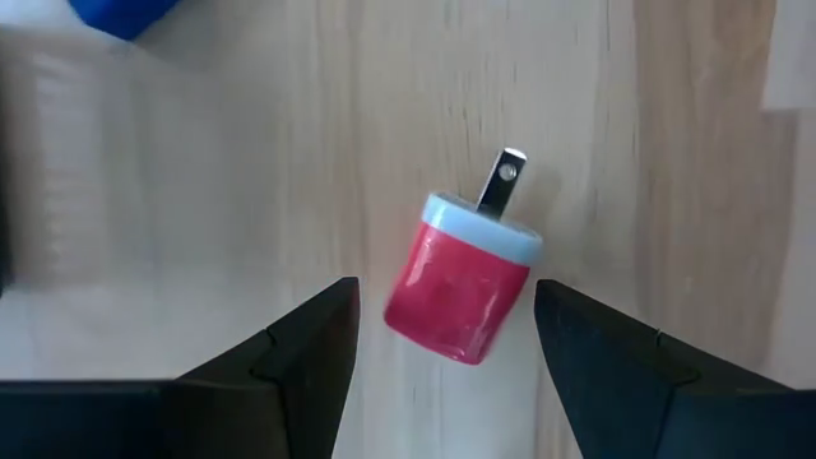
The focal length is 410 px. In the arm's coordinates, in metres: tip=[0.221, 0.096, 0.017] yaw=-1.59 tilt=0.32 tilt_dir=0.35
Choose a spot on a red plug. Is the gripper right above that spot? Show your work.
Red plug: at (455, 292)
Going straight down, the gripper lands at: (448, 304)
Error right in the image ≈ 0.002 m
Error up in the image ≈ 0.006 m
Image right, in the arm's axes = (cos(yaw), sin(yaw)) = (cos(-1.59), sin(-1.59)) = (-0.019, -1.000)
Image up, in the arm's axes = (-sin(yaw), cos(yaw)) = (1.000, -0.019)
Move = error right · image right + error up · image up = 0.002 · (-0.019, -1.000) + 0.006 · (1.000, -0.019) = (0.006, -0.002) m
Goal = tip + move = (0.221, 0.096) + (0.006, -0.002) = (0.227, 0.094) m
Length of the move = √(0.006² + (-0.002)²) = 0.006 m
Lined up (within 0.02 m)? 0.006 < 0.02, so yes
